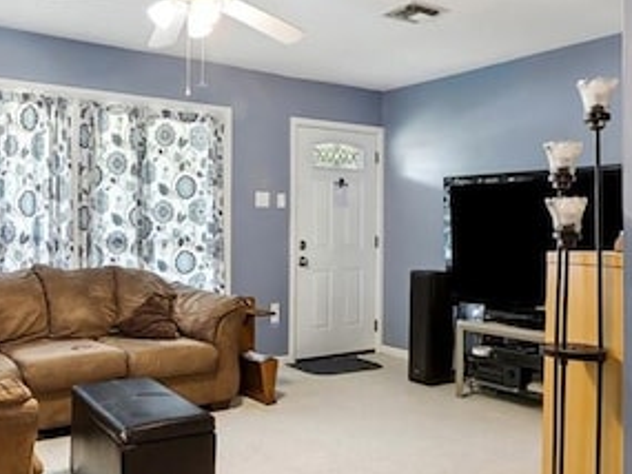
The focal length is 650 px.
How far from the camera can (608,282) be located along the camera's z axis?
229cm

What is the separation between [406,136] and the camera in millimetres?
6137

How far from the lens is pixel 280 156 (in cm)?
573

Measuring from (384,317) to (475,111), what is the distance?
2.12m

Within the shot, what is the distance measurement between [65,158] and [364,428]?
2.77 m

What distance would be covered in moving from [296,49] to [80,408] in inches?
123

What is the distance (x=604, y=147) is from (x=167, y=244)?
10.7 ft

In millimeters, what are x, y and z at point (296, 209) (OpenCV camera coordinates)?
(-192, -250, 5842)

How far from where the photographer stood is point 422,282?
5.16 metres

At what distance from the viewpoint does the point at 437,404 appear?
456 cm

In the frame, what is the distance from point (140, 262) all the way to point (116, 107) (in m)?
1.19

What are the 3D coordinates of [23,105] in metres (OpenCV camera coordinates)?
(-2.03, -0.91, 4.40)

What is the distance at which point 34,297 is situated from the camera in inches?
163

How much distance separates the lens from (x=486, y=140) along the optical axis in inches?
211

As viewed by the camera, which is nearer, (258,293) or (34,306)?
(34,306)

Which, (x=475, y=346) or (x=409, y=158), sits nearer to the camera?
(x=475, y=346)

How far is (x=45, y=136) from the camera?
4.47 metres

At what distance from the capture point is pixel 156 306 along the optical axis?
4437 mm

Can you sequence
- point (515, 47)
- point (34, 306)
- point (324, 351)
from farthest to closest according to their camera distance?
point (324, 351), point (515, 47), point (34, 306)

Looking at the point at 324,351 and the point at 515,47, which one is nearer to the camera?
the point at 515,47

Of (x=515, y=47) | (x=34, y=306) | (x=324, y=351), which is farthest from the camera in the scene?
(x=324, y=351)

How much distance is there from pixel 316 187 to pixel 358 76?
3.46ft

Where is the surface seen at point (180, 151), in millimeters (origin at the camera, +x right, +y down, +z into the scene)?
(-1092, -683, 5142)
